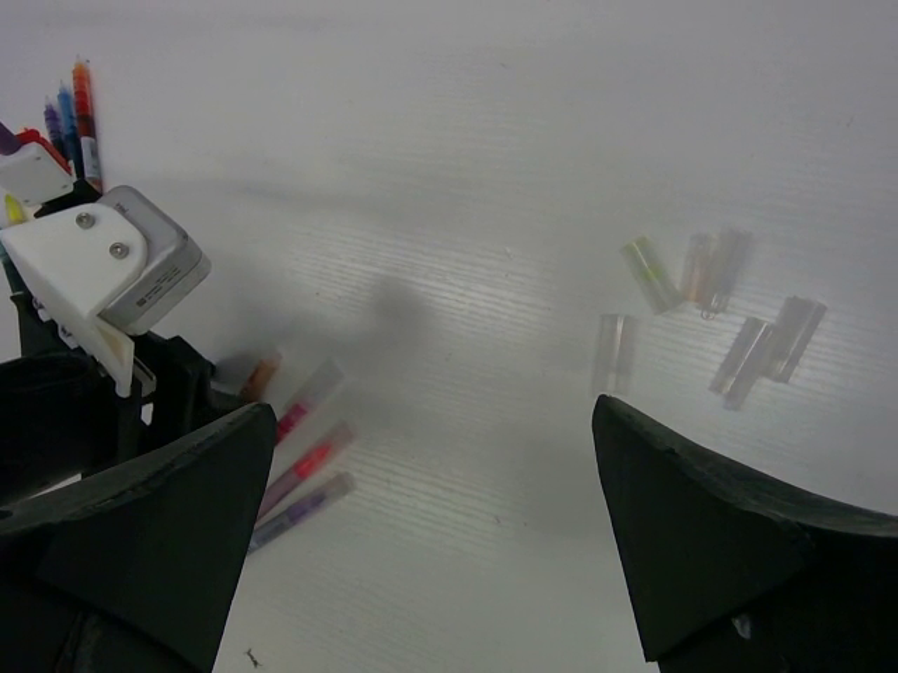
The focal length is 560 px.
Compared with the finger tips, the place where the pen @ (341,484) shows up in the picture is lower.
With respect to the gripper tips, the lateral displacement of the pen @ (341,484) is 2.3 inches left.
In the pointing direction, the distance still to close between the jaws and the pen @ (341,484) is 2.5 inches.
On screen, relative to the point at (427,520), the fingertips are higher.
